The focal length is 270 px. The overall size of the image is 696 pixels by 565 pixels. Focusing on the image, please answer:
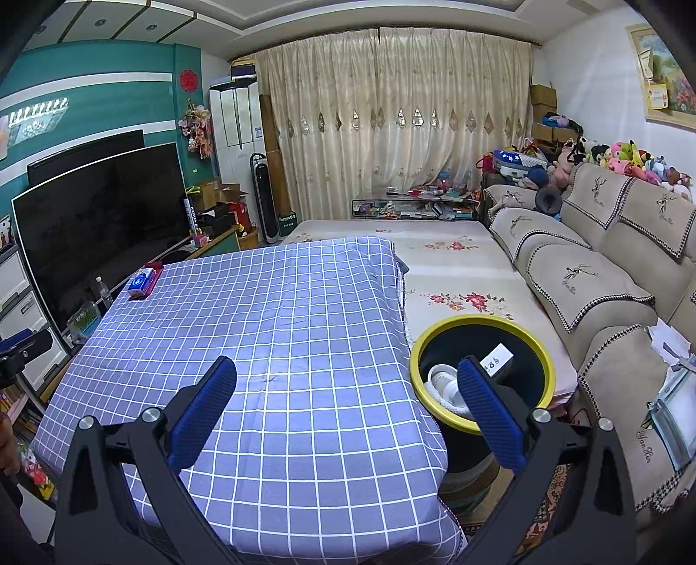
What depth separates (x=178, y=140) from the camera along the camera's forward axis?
1.829 metres

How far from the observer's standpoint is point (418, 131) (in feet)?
7.792

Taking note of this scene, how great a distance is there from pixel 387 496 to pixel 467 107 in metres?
3.007

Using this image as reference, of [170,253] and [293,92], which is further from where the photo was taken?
[293,92]

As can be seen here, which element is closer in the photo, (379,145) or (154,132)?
(154,132)

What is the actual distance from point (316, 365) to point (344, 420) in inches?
3.41

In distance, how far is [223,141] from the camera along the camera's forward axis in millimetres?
2161

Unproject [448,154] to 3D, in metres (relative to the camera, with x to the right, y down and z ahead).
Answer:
(1.074, -1.361, 2.426)

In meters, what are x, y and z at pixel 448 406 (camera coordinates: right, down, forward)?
(0.159, 0.189, 0.362)

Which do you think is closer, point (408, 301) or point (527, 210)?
point (408, 301)

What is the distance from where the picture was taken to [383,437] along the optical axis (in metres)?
0.225

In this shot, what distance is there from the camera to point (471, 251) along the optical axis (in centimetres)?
173.6

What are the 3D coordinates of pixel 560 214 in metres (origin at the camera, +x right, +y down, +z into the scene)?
(1.657, -0.543, 1.520)

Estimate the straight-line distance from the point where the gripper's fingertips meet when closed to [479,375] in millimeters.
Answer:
64

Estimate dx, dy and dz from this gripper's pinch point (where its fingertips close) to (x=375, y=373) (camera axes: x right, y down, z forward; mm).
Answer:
(33, 67, 167)

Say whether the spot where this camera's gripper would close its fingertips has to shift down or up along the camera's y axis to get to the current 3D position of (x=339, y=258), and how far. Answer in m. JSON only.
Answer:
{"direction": "up", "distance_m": 0.089}

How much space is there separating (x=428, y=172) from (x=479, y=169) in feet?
1.879

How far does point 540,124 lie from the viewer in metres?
1.648

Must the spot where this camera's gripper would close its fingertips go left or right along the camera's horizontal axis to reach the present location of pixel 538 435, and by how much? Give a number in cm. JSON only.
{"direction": "right", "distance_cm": 5.5}

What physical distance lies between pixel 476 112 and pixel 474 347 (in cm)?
272.9

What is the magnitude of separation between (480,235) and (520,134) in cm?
136.0

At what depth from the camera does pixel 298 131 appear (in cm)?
255.9

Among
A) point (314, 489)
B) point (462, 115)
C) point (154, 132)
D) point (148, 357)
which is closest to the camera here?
point (314, 489)

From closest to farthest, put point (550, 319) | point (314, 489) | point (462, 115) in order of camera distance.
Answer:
point (314, 489)
point (550, 319)
point (462, 115)

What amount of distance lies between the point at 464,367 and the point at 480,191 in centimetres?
287.8

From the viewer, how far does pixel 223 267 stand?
0.562 m

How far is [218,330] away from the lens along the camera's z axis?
15.14 inches
